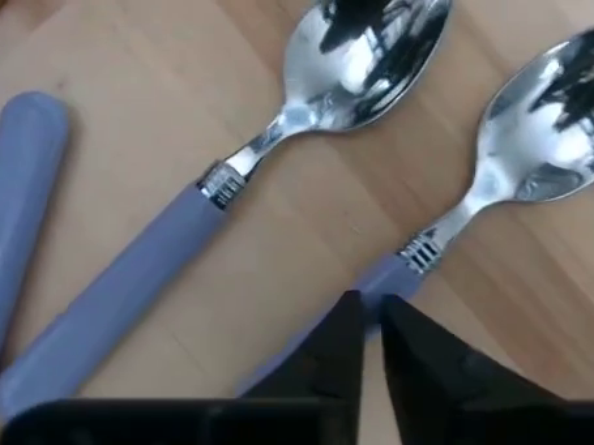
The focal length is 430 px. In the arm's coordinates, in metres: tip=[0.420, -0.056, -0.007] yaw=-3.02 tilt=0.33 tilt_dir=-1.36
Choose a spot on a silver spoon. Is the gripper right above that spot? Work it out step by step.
Silver spoon: at (363, 41)
Spot straight below the gripper: (377, 309)
Offset right in the picture ≈ -0.004 m
Offset up in the picture ≈ 0.067 m
Picture right, in the arm's axes = (cos(yaw), sin(yaw)) = (cos(-3.02), sin(-3.02)) = (-0.993, -0.121)
Picture up, in the arm's axes = (-sin(yaw), cos(yaw)) = (0.121, -0.993)
Move = offset right × picture right + offset up × picture up = -0.004 × (-0.993, -0.121) + 0.067 × (0.121, -0.993) = (0.012, -0.066) m
Target = tip + move = (0.420, -0.056) + (0.012, -0.066) = (0.432, -0.122) m
Length of the move = √(0.012² + (-0.066)²) = 0.067 m
Lined up (within 0.02 m)? 0.067 ≥ 0.02, so no
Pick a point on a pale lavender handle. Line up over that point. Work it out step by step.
Pale lavender handle: at (62, 358)
Spot straight below the gripper: (377, 309)
Offset right in the picture ≈ -0.078 m
Offset up in the picture ≈ -0.011 m
Picture right, in the arm's axes = (cos(yaw), sin(yaw)) = (cos(-3.02), sin(-3.02)) = (-0.993, -0.121)
Picture up, in the arm's axes = (-sin(yaw), cos(yaw)) = (0.121, -0.993)
Move = offset right × picture right + offset up × picture up = -0.078 × (-0.993, -0.121) + (-0.011) × (0.121, -0.993) = (0.076, 0.020) m
Target = tip + move = (0.420, -0.056) + (0.076, 0.020) = (0.496, -0.036) m
Length of the move = √(0.076² + 0.020²) = 0.079 m
Lined up to begin with (within 0.02 m)? 0.079 ≥ 0.02, so no
